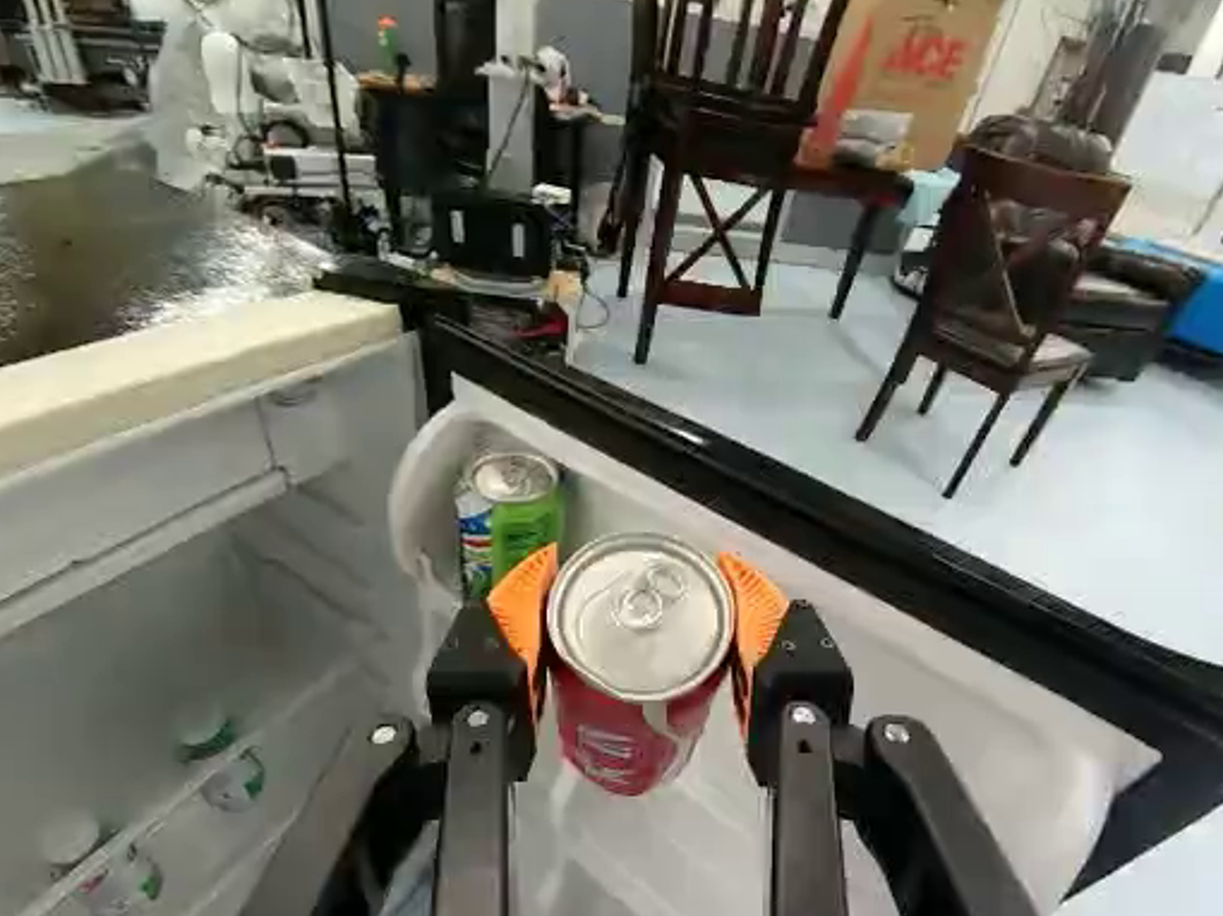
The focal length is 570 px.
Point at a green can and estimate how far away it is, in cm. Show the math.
Position in the image: (509, 492)
Edge pixels: (459, 526), (559, 526)
Apparent span = 559 - 459 = 100 px
Physical span ≈ 5.9 cm
Depth = focal length * physical span / apparent span = 570 * 5.9 / 100 = 33.6 cm
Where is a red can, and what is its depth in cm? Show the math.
Position in the image: (641, 610)
Edge pixels: (559, 665), (723, 665)
Apparent span = 723 - 559 = 164 px
Physical span ≈ 4.4 cm
Depth = focal length * physical span / apparent span = 570 * 4.4 / 164 = 15.3 cm
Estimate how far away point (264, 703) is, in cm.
62.6
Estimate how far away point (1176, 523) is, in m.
1.883
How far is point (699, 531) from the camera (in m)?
0.327
